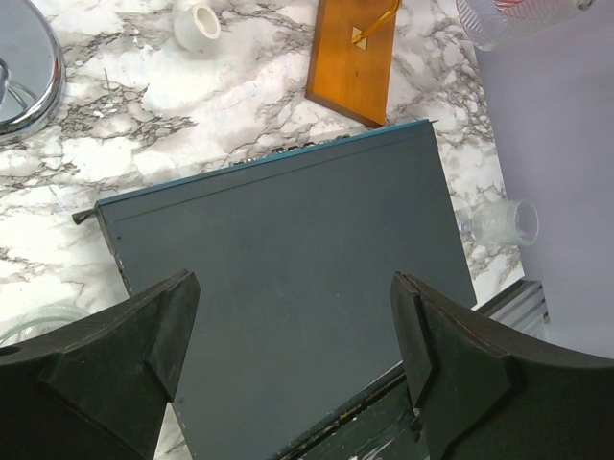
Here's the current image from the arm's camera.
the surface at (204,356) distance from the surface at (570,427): 336 millimetres
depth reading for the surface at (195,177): 352 millimetres
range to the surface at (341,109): 495 millimetres
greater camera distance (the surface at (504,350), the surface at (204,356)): the surface at (204,356)
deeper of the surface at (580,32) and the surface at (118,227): the surface at (580,32)
